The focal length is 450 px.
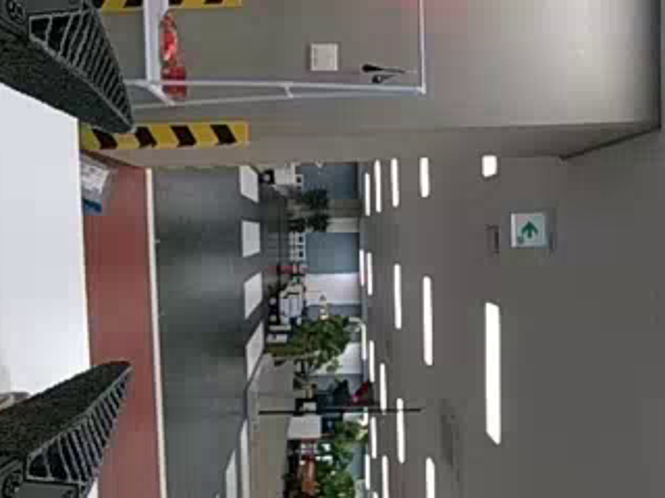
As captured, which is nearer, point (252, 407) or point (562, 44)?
point (562, 44)

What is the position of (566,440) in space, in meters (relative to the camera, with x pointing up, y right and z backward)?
(-1.271, 1.540, -3.035)

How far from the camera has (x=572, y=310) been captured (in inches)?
115.17

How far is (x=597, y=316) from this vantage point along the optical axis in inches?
104.57

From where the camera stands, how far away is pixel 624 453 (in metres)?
2.473

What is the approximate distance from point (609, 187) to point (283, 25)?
1.921 meters

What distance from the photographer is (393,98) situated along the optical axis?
6.808ft

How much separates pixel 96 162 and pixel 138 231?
0.947 m

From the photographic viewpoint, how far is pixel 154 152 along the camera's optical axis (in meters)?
2.294

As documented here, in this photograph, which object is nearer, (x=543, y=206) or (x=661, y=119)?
(x=661, y=119)

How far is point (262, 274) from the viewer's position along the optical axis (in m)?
8.796

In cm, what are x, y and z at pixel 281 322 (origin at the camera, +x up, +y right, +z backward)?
(-160.3, -111.6, -976.0)

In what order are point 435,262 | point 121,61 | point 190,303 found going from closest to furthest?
point 121,61, point 190,303, point 435,262

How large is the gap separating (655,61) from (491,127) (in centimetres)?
79.2

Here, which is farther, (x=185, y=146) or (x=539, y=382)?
(x=539, y=382)

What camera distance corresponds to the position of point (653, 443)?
7.401ft

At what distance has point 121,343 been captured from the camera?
2536 mm

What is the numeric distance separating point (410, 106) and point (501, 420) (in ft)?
10.500

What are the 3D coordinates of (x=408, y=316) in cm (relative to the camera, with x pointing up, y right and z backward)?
(-119.1, 132.5, -802.2)

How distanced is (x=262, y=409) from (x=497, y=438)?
4284mm

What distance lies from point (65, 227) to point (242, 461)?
20.300ft

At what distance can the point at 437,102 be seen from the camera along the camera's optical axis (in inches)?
81.86

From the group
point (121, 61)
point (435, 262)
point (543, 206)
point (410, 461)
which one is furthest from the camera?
point (410, 461)
